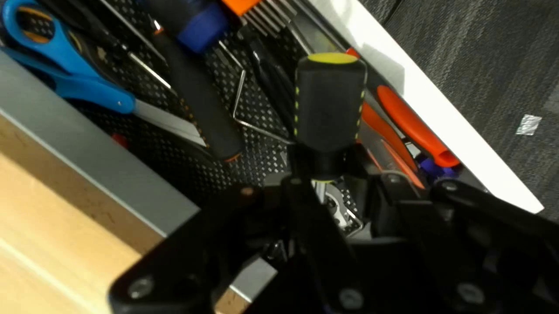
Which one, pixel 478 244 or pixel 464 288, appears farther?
pixel 478 244

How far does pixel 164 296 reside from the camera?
0.077 m

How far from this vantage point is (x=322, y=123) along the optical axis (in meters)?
0.156

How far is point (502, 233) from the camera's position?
102 millimetres

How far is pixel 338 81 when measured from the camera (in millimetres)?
147

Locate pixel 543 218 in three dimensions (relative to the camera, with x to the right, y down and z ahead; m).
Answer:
(0.085, 0.020, 0.104)

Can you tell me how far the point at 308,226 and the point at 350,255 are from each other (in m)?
0.017

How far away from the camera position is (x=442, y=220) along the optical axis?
0.096m

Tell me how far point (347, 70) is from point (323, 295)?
0.106m

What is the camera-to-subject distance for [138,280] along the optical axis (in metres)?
0.079

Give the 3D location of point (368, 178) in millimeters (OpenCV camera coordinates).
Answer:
(39, 9, 142)

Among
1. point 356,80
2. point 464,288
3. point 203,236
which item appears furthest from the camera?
point 356,80

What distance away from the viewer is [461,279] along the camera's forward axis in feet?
0.231

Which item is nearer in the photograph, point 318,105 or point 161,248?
point 161,248

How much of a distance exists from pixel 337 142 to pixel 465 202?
0.210 ft

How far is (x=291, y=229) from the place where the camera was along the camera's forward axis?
0.096m

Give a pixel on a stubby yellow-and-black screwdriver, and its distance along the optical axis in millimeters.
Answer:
[330,102], 151 millimeters
